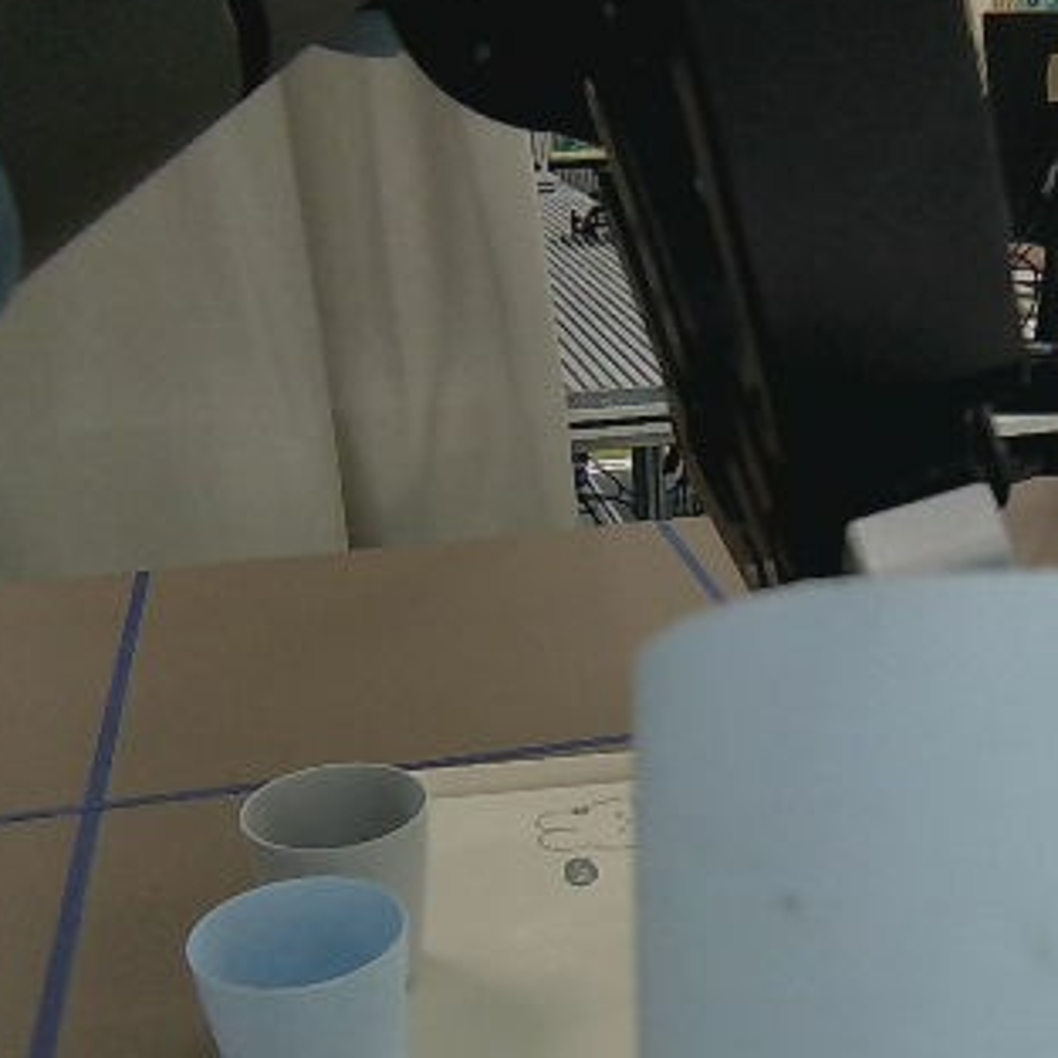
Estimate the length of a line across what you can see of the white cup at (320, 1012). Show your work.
Physical span ≈ 6.8 cm
Endpoints: (204, 1012), (403, 1012)
Apparent span = 403 − 204 = 199 px
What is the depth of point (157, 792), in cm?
85.4
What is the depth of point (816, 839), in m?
0.139
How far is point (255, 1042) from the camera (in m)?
0.550
